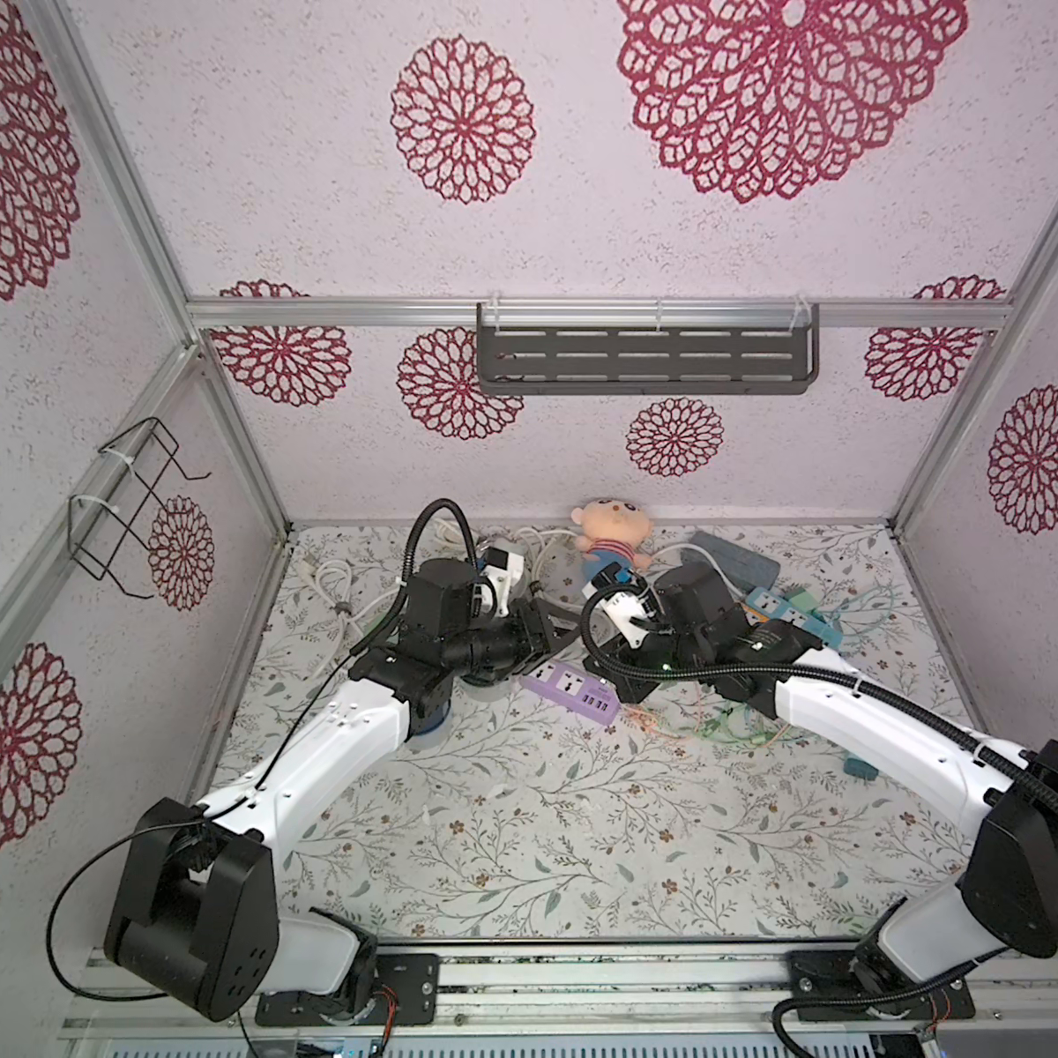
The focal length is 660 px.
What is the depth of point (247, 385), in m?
1.047
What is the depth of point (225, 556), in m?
1.101
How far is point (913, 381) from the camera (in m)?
1.062
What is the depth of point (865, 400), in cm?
109.0
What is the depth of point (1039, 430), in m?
0.937
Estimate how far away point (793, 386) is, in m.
0.953
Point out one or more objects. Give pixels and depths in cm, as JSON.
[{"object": "green usb charging cable", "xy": [712, 731], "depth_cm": 96.5}, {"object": "plush boy doll", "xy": [618, 525], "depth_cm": 112.6}]
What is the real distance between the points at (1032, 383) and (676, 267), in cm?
54.0
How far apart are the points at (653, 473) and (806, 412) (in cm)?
27.8
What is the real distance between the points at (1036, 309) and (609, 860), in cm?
96.7
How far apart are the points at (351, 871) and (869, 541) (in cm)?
102.7
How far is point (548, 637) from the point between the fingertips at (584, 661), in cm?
10.6
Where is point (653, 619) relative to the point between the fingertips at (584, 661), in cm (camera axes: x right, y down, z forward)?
7.3, -5.6, -9.1
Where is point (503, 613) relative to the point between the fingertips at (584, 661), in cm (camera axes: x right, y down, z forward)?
-9.1, -6.3, -7.8
